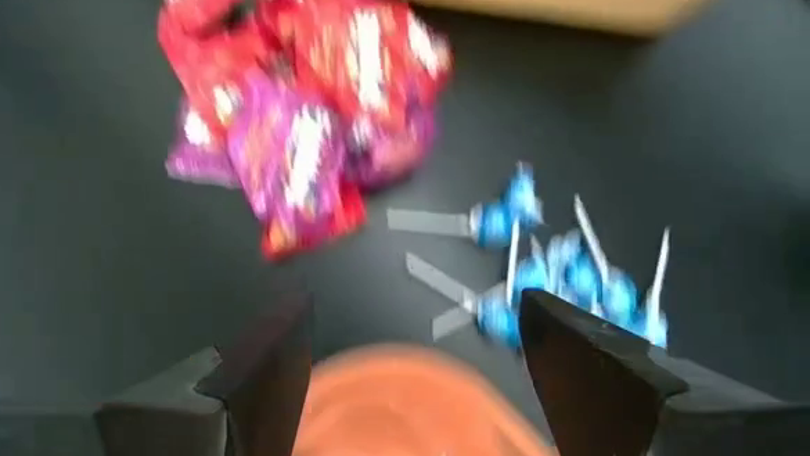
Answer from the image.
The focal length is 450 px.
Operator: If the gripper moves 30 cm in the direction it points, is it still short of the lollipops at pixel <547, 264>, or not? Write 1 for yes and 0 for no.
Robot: 0
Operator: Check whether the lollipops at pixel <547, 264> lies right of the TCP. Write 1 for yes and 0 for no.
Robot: 1
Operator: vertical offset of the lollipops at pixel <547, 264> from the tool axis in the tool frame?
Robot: 5.8 cm down
